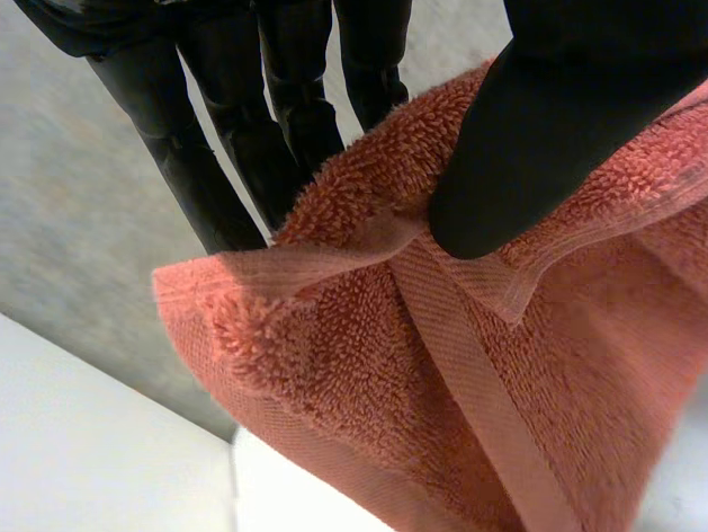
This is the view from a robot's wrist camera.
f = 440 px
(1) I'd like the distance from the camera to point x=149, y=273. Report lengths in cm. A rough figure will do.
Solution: Roughly 66 cm
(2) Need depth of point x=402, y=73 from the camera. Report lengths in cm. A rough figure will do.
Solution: Roughly 74 cm
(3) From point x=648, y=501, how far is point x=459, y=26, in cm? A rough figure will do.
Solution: Roughly 75 cm
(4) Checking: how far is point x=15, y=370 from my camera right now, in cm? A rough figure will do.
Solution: Roughly 52 cm
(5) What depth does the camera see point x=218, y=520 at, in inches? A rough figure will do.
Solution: Roughly 20 in
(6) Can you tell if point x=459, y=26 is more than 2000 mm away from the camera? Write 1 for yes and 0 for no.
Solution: 0
